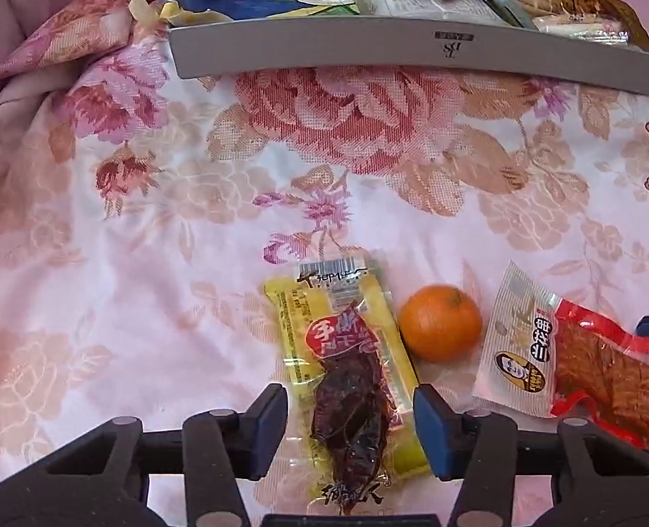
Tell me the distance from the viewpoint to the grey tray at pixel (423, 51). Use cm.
About 24 cm.
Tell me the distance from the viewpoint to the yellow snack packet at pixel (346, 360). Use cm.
About 17 cm.
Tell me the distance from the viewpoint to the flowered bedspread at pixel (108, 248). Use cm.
About 23 cm.
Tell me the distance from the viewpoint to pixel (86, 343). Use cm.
About 19 cm.
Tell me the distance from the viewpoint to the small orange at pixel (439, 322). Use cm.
About 18 cm.
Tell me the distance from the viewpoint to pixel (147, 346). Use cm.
About 19 cm.
